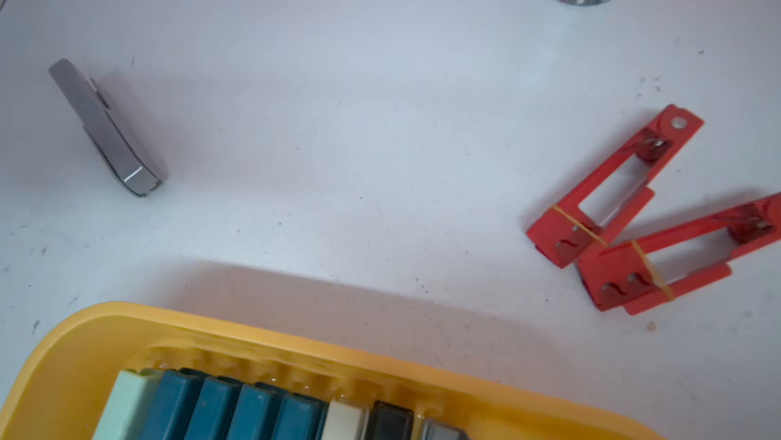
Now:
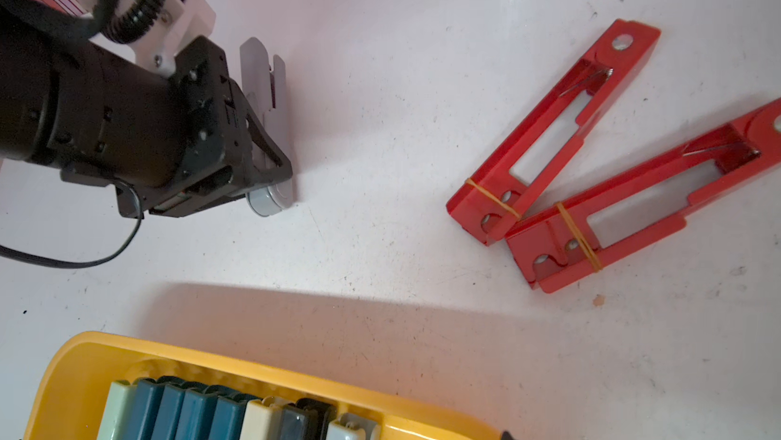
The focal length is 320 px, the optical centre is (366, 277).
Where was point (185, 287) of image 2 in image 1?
[212, 264]
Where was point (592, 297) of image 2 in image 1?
[646, 323]
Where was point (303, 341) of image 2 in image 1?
[369, 340]
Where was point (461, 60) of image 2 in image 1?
[529, 100]
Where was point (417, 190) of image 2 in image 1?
[491, 206]
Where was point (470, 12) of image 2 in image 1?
[537, 62]
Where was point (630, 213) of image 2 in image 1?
[673, 258]
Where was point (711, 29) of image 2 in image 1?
[718, 131]
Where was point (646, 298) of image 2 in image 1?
[685, 328]
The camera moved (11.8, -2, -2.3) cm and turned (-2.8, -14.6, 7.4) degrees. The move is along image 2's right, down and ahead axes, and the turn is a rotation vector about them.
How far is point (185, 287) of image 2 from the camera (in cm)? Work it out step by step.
In image 1: (212, 264)
Lens distortion: small
Corrected for the turn = (212, 264) rotated by (2.8, 14.6, -7.4) degrees = (302, 263)
Disparity in x = 302 − 185 = 117 px
Pixels from centre = 302 − 366 = -64 px
Depth = (focal length × move right − pixels from centre × move ahead) ÷ disparity = (320 × 11.8 − (-64) × (-2.3)) ÷ 117 = (3776 − 147.2) ÷ 117 = 3628.8 ÷ 117 = 31.0 cm
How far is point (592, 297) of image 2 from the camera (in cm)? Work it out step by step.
In image 1: (646, 323)
Lens distortion: small
Corrected for the turn = (646, 323) rotated by (2.8, 14.6, -7.4) degrees = (839, 265)
Disparity in x = 839 − 592 = 247 px
Pixels from centre = 839 − 366 = 473 px
Depth = (focal length × move right − pixels from centre × move ahead) ÷ disparity = (320 × 11.8 − 473 × (-2.3)) ÷ 247 = (3776 − (-1087.9)) ÷ 247 = 4863.9 ÷ 247 = 19.7 cm
